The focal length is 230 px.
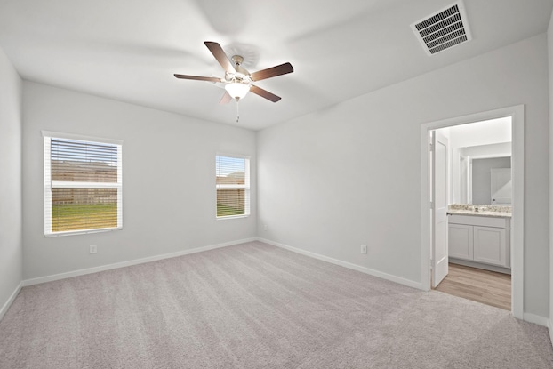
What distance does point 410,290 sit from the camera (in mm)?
2878

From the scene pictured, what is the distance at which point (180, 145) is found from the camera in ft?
14.4

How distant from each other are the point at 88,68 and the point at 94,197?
1.88 meters

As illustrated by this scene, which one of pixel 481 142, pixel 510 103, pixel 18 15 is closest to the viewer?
pixel 18 15

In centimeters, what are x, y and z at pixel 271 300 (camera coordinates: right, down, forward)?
(-6, 132, 263)

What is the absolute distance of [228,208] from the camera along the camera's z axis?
203 inches

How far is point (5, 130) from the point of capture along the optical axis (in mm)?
2421

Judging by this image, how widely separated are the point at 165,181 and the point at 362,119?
351 cm

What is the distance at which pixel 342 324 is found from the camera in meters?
2.16

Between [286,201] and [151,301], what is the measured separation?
2.94 m

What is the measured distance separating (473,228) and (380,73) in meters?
3.06

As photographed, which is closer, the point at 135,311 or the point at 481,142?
the point at 135,311

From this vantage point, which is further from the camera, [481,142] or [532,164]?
[481,142]

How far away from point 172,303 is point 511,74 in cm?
424

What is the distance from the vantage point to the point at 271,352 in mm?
1790

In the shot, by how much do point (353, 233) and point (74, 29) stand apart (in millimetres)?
4015

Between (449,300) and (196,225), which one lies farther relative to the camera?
(196,225)

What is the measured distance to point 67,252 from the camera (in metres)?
3.25

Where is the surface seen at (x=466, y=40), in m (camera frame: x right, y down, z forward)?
(1.78, -1.35, 2.20)

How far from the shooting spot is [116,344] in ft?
6.14

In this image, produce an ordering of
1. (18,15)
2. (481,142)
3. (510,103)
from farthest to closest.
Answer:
(481,142) > (510,103) > (18,15)

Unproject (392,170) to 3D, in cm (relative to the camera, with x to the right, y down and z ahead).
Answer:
(158, -19, 318)

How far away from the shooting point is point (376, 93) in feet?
11.0
